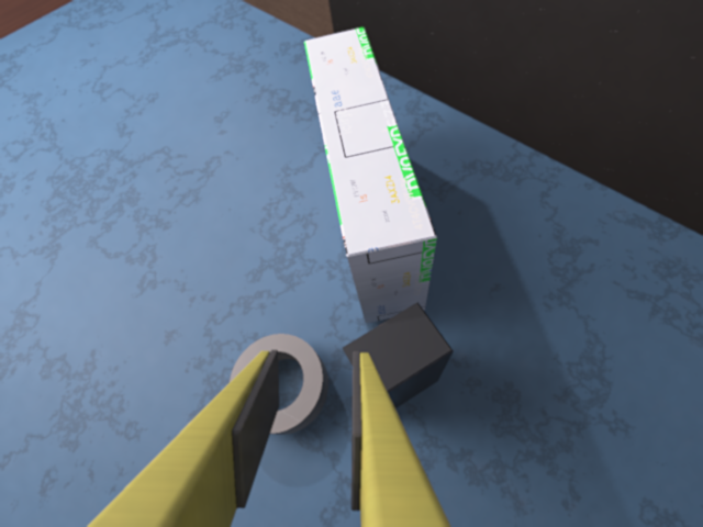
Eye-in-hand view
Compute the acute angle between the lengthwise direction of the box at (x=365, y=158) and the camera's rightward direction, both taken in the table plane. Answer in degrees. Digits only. 80
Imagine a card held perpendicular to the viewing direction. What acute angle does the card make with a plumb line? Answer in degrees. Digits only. 61
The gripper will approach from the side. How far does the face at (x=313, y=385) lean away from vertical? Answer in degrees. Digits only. 90
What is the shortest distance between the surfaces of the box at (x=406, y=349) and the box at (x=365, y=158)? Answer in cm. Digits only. 2
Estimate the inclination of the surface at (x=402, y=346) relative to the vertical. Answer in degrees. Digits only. 90
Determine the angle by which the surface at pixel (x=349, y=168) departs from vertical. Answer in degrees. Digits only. 90
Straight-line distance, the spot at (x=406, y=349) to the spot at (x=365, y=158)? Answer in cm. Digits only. 9
